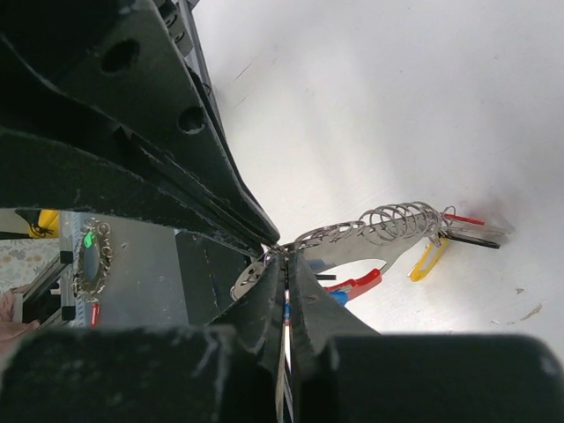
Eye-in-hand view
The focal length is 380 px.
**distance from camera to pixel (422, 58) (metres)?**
~0.346 m.

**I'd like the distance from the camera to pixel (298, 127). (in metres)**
~0.439 m.

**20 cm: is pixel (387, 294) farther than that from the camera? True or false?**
True.

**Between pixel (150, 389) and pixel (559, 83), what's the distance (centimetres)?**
~33.8 cm.

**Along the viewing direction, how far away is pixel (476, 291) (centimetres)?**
~28.7 cm.

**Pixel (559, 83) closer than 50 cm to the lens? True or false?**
True.

